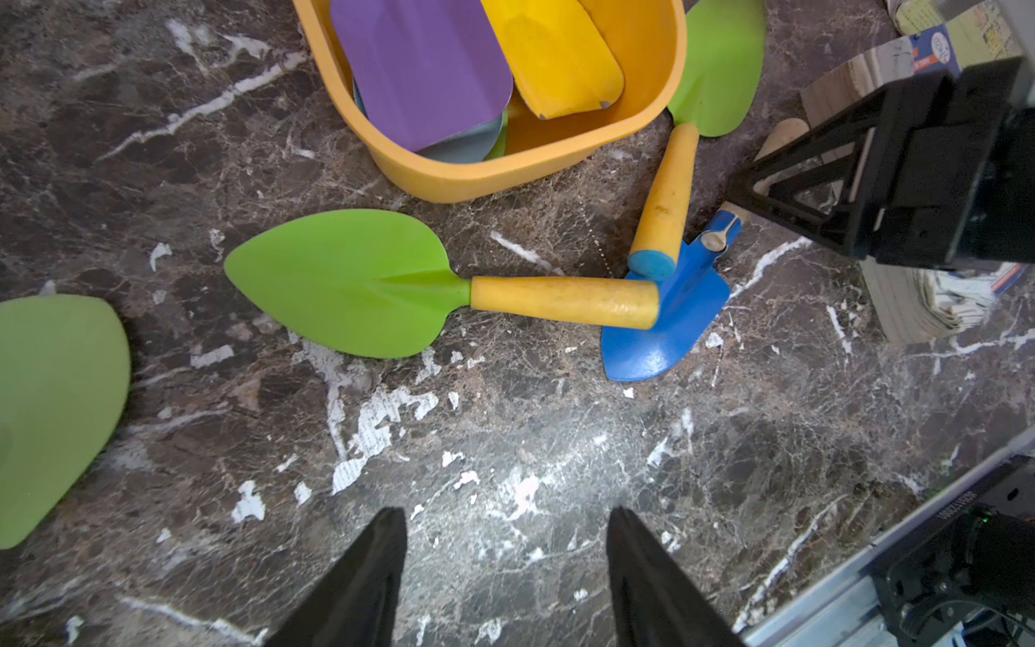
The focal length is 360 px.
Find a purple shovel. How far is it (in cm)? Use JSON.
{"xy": [422, 48], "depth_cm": 17.5}
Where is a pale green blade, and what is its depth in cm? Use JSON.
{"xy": [717, 88], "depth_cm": 24.7}
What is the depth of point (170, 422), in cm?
17.1
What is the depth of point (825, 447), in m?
0.267
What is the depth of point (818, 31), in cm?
28.1
